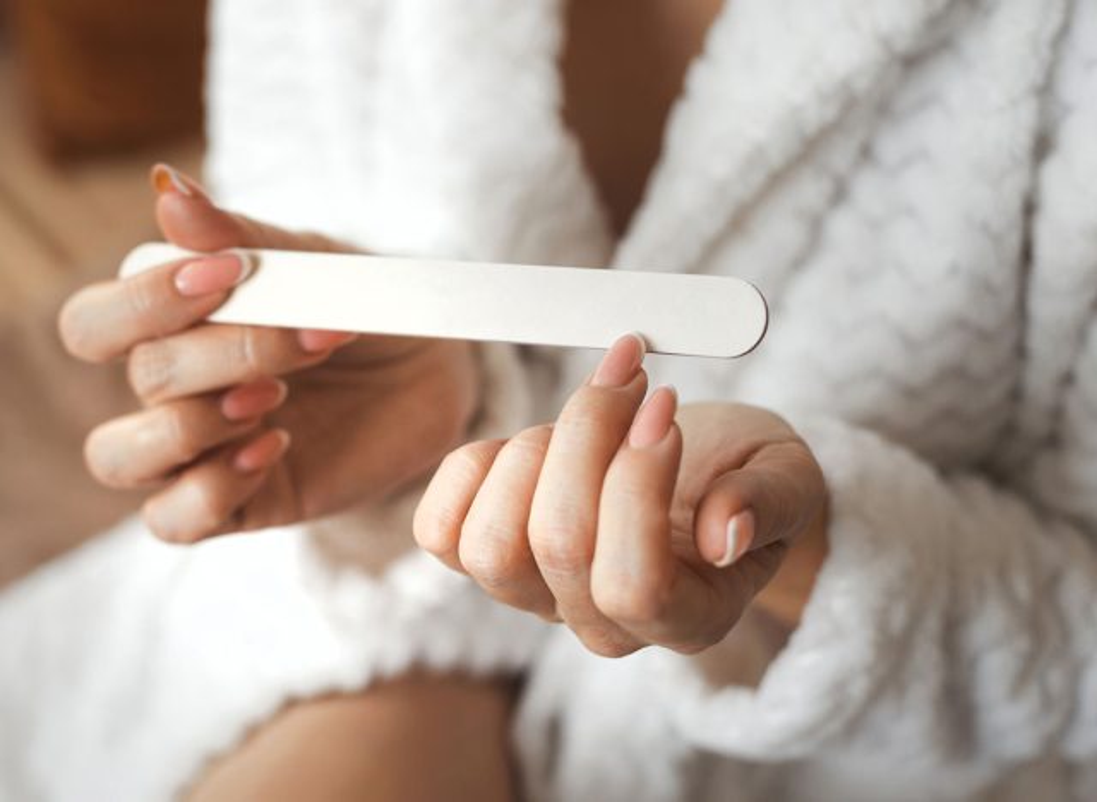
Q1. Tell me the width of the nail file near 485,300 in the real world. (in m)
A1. 0.020

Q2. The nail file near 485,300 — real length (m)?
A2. 0.173

